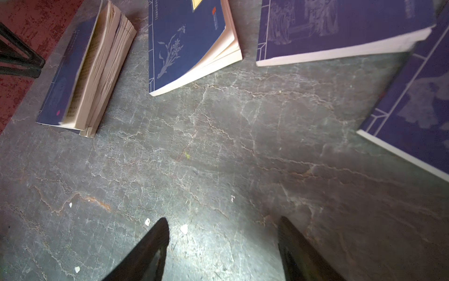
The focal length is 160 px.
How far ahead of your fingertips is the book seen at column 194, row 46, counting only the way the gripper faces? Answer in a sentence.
Ignoring sideways offset, the book seen at column 194, row 46 is ahead of the fingertips along the tool axis by 0.153 metres.
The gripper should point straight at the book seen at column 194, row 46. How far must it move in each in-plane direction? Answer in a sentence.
To center the book seen at column 194, row 46 on the tool axis, the gripper moves 0.035 metres left and 0.096 metres up.
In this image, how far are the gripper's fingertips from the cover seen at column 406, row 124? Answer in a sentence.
The cover seen at column 406, row 124 sits 0.151 metres from the gripper's fingertips.
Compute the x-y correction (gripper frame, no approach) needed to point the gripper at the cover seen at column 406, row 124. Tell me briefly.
You'd move 0.136 metres right and 0.045 metres up.
